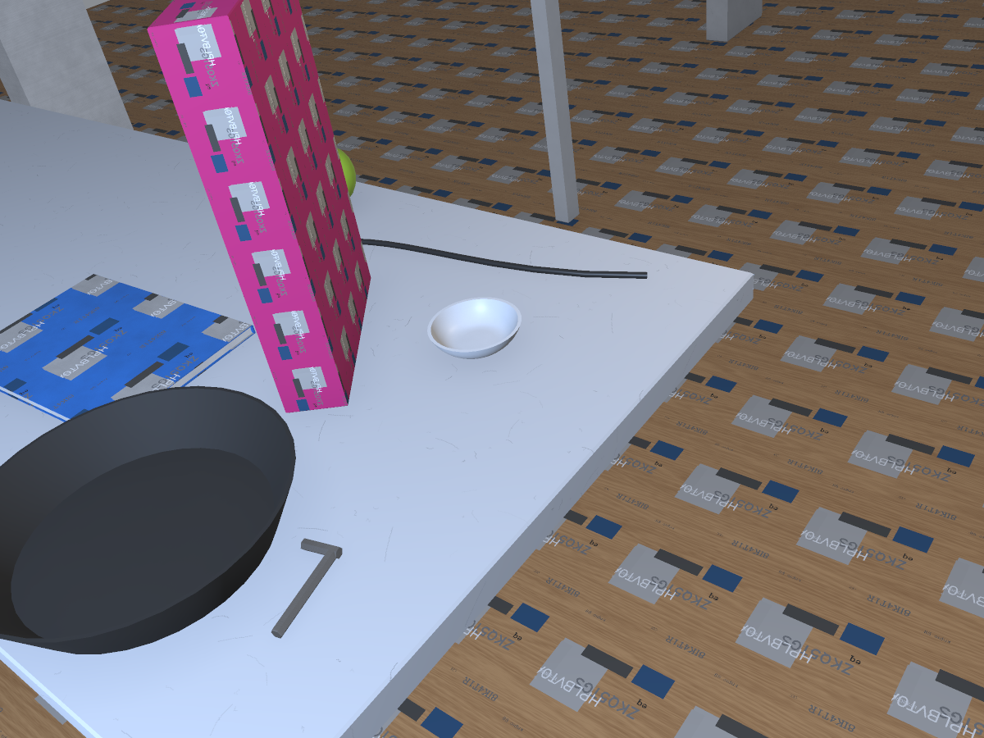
How far is it from the hex key at pixel [310, 583] over to the book at pixel [109, 347], in cm? Leave out the unit. 39
How far is it from point [312, 340] over to the pan at pixel [138, 517], in cm? Leave out the unit. 18
How far is it from point [352, 368] over to point [275, 450], in cm? Leave out the unit. 13
How far is it from point [936, 177] over to point [129, 517], in cm? Leave out the unit. 218
How far is it from point [827, 683] over to point [580, 143], in cm? Leave out the unit. 185
